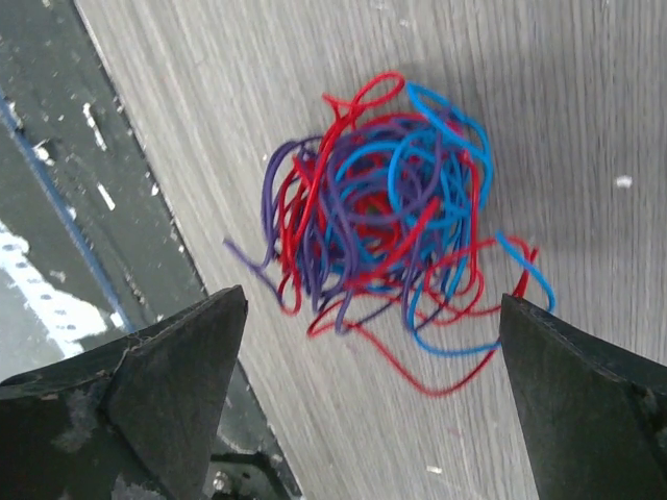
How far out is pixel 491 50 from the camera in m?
0.141

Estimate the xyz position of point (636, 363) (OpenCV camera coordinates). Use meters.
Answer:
(0.060, 0.022, 0.083)

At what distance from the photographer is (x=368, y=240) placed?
14.9 centimetres

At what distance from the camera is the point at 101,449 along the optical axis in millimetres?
78

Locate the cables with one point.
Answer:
(393, 213)

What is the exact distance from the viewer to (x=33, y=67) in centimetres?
20.4

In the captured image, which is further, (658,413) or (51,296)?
(51,296)

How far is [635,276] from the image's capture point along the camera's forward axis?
16.0 centimetres

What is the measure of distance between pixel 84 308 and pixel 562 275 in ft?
0.840

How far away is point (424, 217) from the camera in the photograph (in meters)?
0.133

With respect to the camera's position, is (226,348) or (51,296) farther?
(51,296)

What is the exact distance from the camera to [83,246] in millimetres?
247

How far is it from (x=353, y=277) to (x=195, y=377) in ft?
0.189

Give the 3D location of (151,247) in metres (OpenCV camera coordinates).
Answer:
(-0.090, -0.001, 0.235)

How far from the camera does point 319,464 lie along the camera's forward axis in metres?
0.282

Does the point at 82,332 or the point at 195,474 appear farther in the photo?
the point at 82,332

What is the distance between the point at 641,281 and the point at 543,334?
8.6cm
